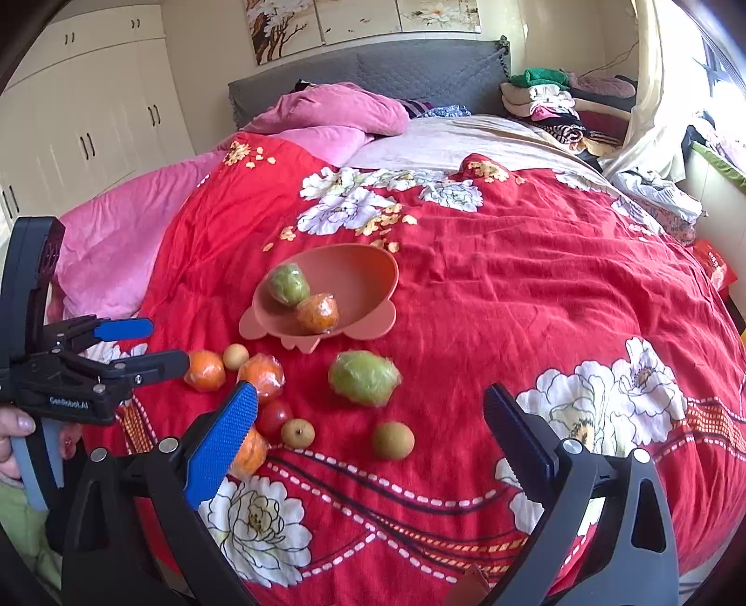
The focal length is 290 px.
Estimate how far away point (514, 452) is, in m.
0.077
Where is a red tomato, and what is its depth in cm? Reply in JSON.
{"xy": [274, 416], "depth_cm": 19.5}
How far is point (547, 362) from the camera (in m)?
0.179
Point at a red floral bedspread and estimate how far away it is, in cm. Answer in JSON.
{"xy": [513, 289], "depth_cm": 25.2}
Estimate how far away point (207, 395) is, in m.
0.227
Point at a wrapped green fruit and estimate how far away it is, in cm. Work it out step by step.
Position in the image: (365, 378)
Edge pixels: (333, 362), (393, 392)
Size in pixels = √((393 − 333)² + (392 − 362)²) = 67 px
Actual size ≈ 4.6 cm
Distance = focal length × actual size / size in pixels = 290 × 4.6 / 67 = 19.9 cm
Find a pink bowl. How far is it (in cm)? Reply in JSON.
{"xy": [364, 275], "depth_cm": 30.1}
